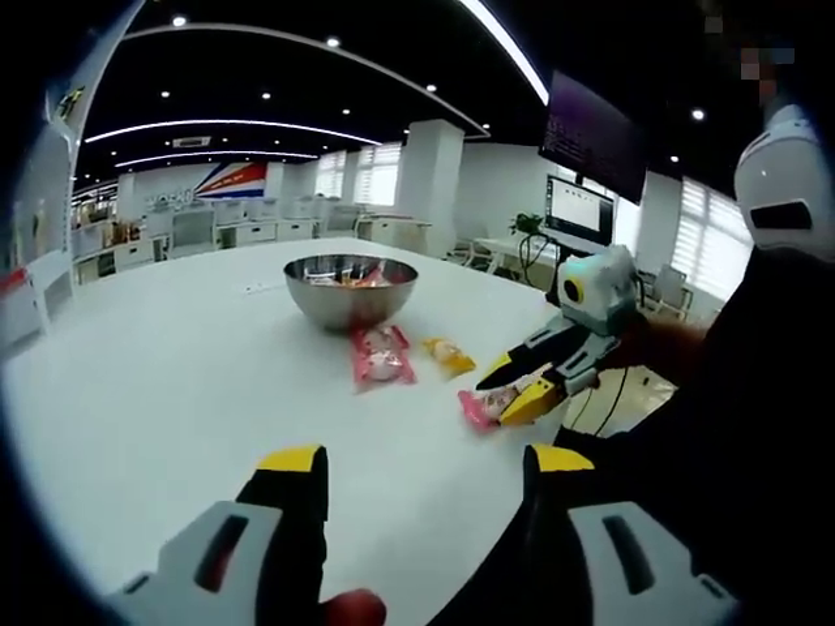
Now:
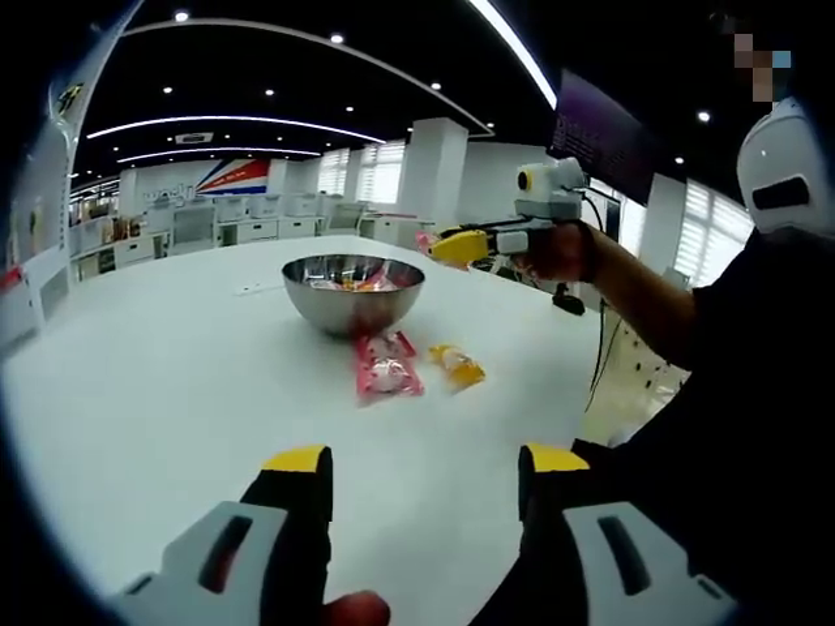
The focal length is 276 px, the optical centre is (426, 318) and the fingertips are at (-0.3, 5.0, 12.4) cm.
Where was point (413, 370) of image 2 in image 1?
[407, 361]
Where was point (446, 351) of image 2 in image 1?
[438, 343]
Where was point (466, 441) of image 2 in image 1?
[458, 429]
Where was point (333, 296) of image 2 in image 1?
[332, 293]
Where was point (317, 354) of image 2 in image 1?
[316, 348]
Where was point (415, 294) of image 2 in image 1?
[409, 289]
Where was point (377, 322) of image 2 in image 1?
[374, 316]
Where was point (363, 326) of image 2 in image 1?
[360, 320]
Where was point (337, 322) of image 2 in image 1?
[336, 317]
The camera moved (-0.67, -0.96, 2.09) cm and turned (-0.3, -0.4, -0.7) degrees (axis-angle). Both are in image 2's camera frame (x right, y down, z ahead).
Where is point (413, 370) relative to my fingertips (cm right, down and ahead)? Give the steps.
Match in image 1: (407, 361)
Lens distortion: small
With the camera's turn undone = (407, 361) rotated by (0.3, 0.4, 0.7) degrees = (408, 359)
Disparity in y = 359 - 370 = -11 px
Pixels from centre = 359 - 318 = 41 px
Depth = (focal length * move down - pixels from centre * move ahead) / disparity = (276 * (-0.96) - 41 * 2.09) / (-11) = (-264.96 - 85.69) / (-11) = -350.65 / (-11) = 31.9 cm
Right of the camera = (x - centre x) * depth / focal length = (413 - 426) * 31.9 / 276 = -1.5 cm
Down from the camera = (y - centre y) * depth / focal length = (370 - 318) * 31.9 / 276 = 6.0 cm
Offset = (right, down, depth) - fingertips = (-1.5, 6.0, 31.9) - (-0.3, 5.0, 12.4) = (-1.2, 1.0, 19.5) cm
Between the fingers? no
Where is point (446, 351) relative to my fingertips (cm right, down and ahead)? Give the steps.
Match in image 1: (438, 343)
Lens distortion: small
With the camera's turn undone = (438, 343) rotated by (0.3, 0.4, 0.7) degrees = (440, 342)
Disparity in y = 342 - 351 = -9 px, too small to triangulate
Depth by eye: about 34.1 cm
Right of the camera = (x - centre x) * depth / focal length = (446 - 426) * 34.1 / 276 = 2.5 cm
Down from the camera = (y - centre y) * depth / focal length = (351 - 318) * 34.1 / 276 = 4.1 cm
Offset = (right, down, depth) - fingertips = (2.5, 4.1, 34.1) - (-0.3, 5.0, 12.4) = (2.8, -0.9, 21.7) cm
Between the fingers? no
